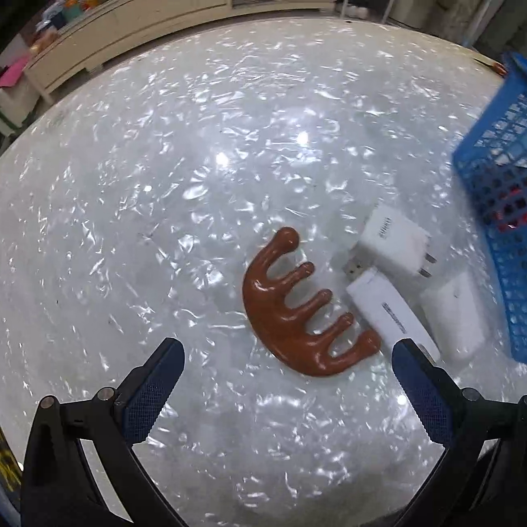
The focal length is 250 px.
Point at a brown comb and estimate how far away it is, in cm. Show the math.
Location: (297, 320)
Edges: (262, 343), (329, 290)
Size in pixels = sqrt((329 - 262)^2 + (343 - 290)^2) = 85 px
True size ≈ 5.1 cm
Distance = focal length * true size / size in pixels = 250 * 5.1 / 85 = 15.0 cm
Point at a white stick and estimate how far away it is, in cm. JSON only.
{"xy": [390, 313], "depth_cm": 14.8}
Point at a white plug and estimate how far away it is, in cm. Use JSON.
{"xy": [394, 243], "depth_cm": 14.5}
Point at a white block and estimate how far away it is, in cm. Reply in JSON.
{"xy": [455, 320], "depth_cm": 13.7}
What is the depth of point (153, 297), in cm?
15.7
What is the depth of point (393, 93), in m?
0.205
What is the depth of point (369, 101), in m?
0.200
